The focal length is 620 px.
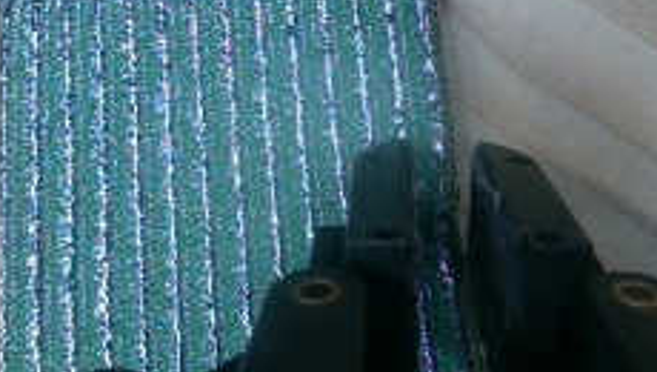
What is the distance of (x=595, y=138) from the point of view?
0.12 meters

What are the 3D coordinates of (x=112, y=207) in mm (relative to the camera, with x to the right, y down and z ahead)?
(-39, 4, 116)

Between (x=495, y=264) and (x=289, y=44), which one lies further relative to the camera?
(x=289, y=44)

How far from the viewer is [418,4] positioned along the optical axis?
0.11 m

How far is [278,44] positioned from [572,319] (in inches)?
2.82

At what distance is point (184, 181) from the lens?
0.11m

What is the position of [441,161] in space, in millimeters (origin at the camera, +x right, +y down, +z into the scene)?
(19, -4, 103)

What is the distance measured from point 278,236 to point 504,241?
43mm

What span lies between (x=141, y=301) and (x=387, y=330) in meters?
0.05

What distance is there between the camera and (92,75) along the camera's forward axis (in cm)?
12.3

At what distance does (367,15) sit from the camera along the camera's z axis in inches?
4.42

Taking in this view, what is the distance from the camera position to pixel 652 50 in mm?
116

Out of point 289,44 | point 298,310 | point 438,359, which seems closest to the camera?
point 298,310

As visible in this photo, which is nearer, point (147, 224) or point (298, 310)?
point (298, 310)

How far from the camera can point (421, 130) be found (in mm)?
105

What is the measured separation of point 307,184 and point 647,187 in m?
0.06

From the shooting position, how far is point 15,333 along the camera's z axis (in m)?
0.12

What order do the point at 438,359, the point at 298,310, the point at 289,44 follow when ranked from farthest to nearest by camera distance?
the point at 289,44
the point at 438,359
the point at 298,310

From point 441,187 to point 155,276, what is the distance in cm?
5.2

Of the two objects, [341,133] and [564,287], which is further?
[341,133]

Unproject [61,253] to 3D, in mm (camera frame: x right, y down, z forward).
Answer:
(-48, 12, 116)

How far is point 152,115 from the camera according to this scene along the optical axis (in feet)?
0.39
